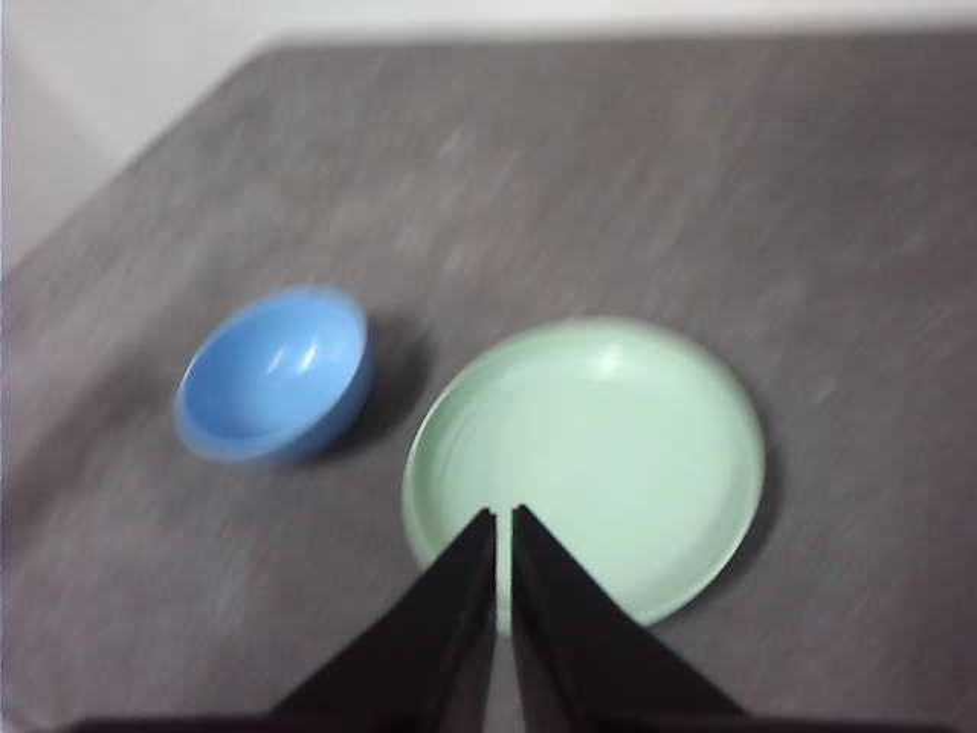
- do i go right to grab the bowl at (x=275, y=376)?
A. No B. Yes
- A. No
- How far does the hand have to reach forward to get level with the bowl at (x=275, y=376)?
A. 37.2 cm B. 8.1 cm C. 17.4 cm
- A. 37.2 cm
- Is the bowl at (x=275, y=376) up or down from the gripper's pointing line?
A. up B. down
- B. down
